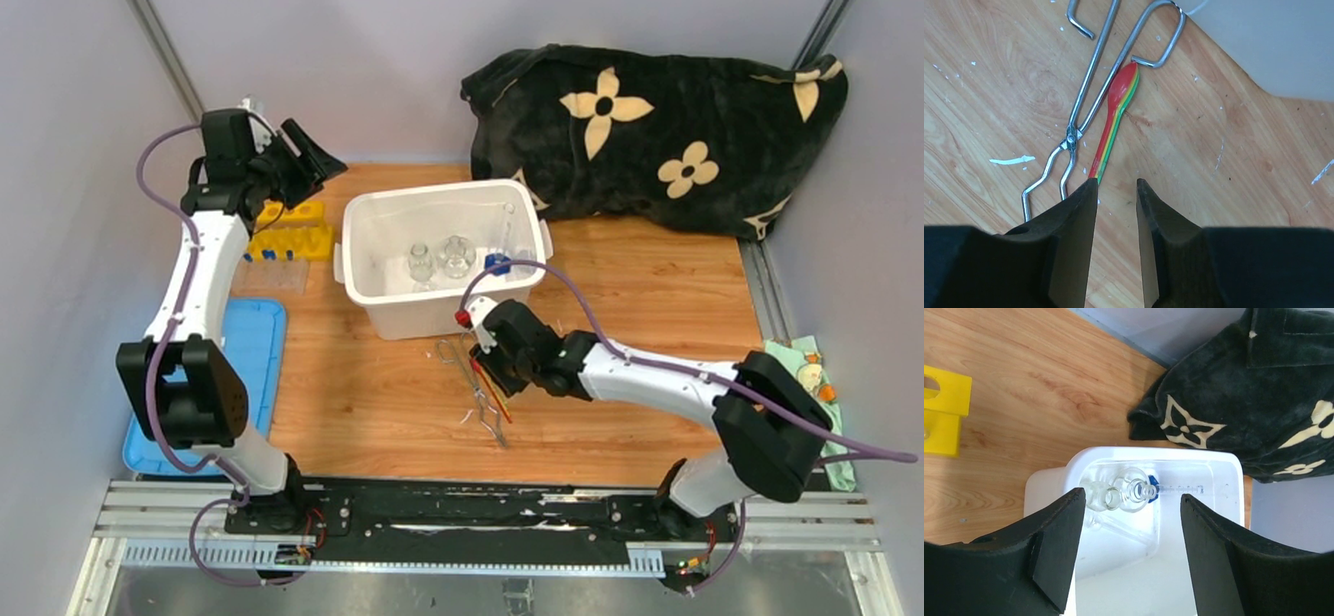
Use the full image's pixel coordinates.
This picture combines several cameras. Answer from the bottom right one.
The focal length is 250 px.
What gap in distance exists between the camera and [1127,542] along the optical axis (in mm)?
487

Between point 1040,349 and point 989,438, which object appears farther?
point 1040,349

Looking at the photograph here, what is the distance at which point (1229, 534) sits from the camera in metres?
0.085

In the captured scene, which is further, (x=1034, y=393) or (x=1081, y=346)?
(x=1081, y=346)

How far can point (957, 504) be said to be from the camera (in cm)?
30.9

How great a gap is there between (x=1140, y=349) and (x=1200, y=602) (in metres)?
0.535

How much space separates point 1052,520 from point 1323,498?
3.018 feet

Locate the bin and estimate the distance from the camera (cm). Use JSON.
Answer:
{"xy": [1225, 500], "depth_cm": 43.8}

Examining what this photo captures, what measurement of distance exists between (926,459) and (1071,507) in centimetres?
27.6

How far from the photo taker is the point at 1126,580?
1.511ft

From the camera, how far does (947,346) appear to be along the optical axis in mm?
306

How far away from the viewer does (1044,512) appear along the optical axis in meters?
0.104

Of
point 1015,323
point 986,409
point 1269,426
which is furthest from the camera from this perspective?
point 1269,426

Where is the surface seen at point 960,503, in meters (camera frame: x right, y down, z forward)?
(-0.217, 0.049, 0.311)

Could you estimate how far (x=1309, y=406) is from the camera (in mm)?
404

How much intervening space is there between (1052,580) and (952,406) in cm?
21.9

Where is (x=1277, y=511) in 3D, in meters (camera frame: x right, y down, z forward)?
(0.504, 0.162, 0.862)

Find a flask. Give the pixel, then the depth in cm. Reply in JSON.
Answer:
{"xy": [1139, 491], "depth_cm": 41.8}

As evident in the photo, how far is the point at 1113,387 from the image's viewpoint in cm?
47.2
